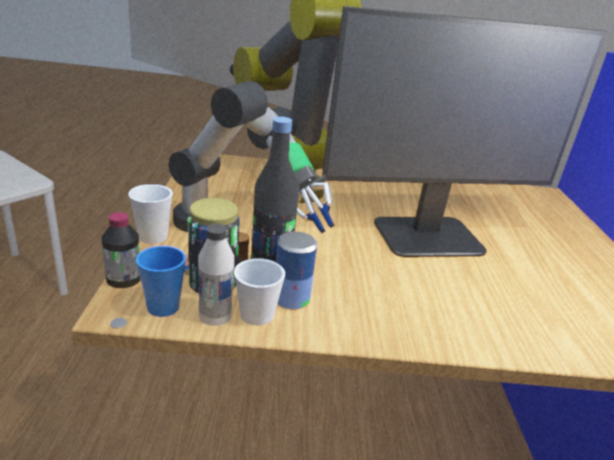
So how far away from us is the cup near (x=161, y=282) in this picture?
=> 77.3 cm
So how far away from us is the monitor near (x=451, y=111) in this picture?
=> 99.9 cm
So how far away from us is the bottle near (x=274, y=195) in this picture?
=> 82.3 cm
